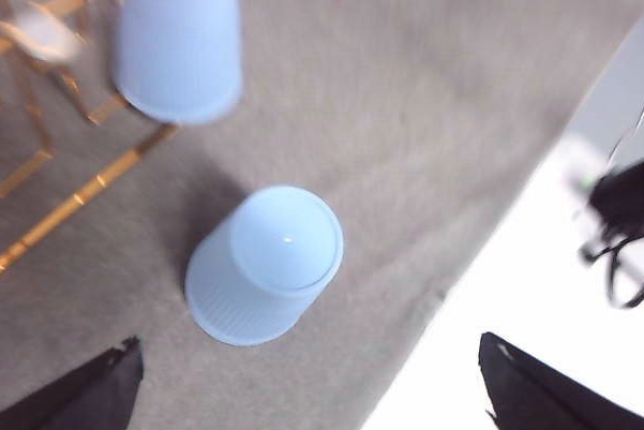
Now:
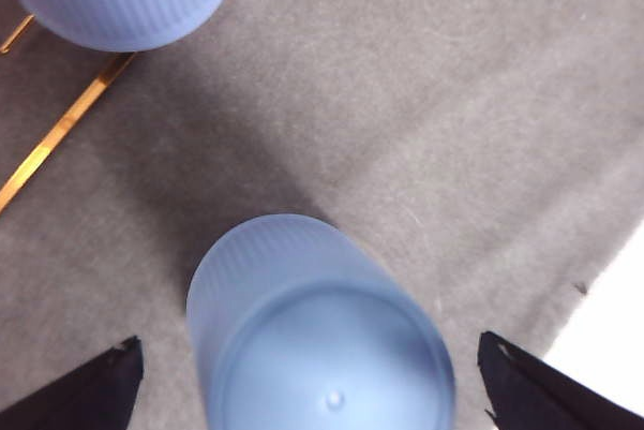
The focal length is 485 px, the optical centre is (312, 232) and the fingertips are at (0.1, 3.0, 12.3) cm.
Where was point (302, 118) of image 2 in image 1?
[265, 177]
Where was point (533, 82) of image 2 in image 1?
[402, 171]
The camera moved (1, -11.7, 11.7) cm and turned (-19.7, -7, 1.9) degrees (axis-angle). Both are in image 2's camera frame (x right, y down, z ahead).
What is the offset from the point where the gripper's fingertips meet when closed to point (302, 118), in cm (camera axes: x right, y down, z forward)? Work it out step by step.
In image 1: (265, 177)
Lens distortion: small
Without the rotation = (265, 177) rotated by (19.7, 7, -1.9) degrees = (318, -5)
Shift in y = -5 - 118 = -123 px
Pixels from centre = -5 - 232 = -237 px
Depth = (focal length · move down - pixels from centre · move ahead) / shift = (485 · (-11.7) - (-237) · 11.7) / (-123) = (-5674.5 - (-2772.9)) / (-123) = -2901.6 / (-123) = 23.6 cm
Right of the camera = (x - centre x) · depth / focal length = (302 - 312) · 23.6 / 485 = -0.5 cm
Down from the camera = (y - centre y) · depth / focal length = (118 - 232) · 23.6 / 485 = -5.5 cm
Offset = (right, down, depth) - fingertips = (-0.5, -5.5, 23.6) - (0.1, 3.0, 12.3) = (-0.6, -8.5, 11.3) cm
Between the fingers? no
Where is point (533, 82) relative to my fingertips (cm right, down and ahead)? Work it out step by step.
In image 1: (402, 171)
Lens distortion: small
Without the rotation = (402, 171) rotated by (19.7, 7, -1.9) degrees = (475, -24)
Shift in y = -24 - 82 = -106 px
Pixels from centre = -24 - 232 = -256 px
Depth = (focal length · move down - pixels from centre · move ahead) / shift = (485 · (-11.7) - (-256) · 11.7) / (-106) = (-5674.5 - (-2995.2)) / (-106) = -2679.3 / (-106) = 25.3 cm
Right of the camera = (x - centre x) · depth / focal length = (533 - 312) · 25.3 / 485 = 11.5 cm
Down from the camera = (y - centre y) · depth / focal length = (82 - 232) · 25.3 / 485 = -7.8 cm
Offset = (right, down, depth) - fingertips = (11.5, -7.8, 25.3) - (0.1, 3.0, 12.3) = (11.4, -10.8, 13.0) cm
Between the fingers? no
